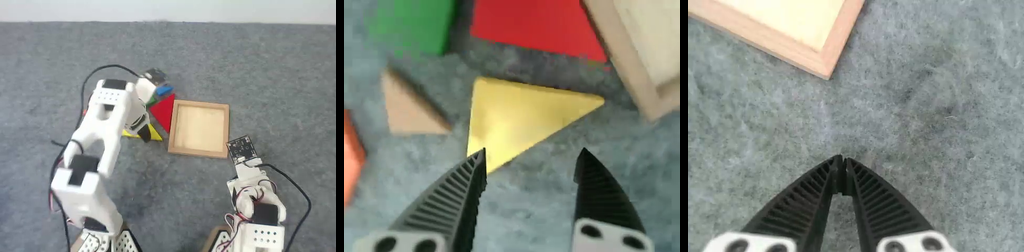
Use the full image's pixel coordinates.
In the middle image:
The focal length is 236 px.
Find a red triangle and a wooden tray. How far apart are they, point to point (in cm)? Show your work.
Red triangle: at (539, 26), depth ~ 11.3 cm
Wooden tray: at (627, 68), depth ~ 11.9 cm
Gap across the image ~ 4.9 cm
Depth gap = 11.9 - 11.3 = 0.6 cm
Total distance = sqrt(gap across the image**2 + depth gap**2) = sqrt(4.9**2 + 0.6**2) = 4.9 cm
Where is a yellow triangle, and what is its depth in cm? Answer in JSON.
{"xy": [522, 118], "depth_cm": 13.4}
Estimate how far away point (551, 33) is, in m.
0.11
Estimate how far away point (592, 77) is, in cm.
13.1
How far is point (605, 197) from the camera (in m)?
0.09
